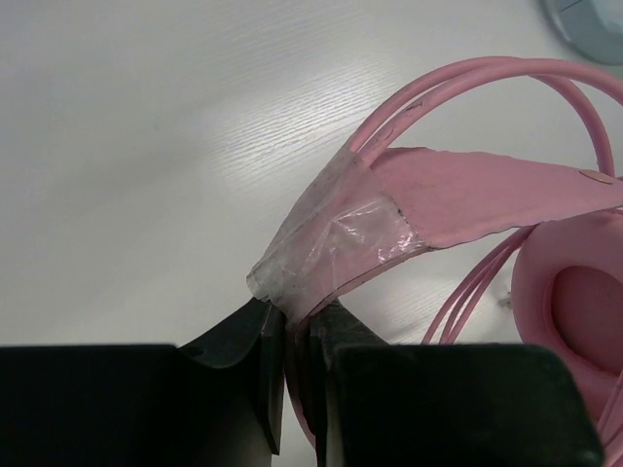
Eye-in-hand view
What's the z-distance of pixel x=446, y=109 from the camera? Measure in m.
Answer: Approximately 0.372 m.
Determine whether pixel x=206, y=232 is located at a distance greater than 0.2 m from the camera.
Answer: Yes.
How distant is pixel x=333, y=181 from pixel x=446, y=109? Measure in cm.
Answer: Approximately 30.5 cm.
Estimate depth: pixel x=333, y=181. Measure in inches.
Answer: Approximately 4.6 in.
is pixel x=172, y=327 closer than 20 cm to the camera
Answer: No.
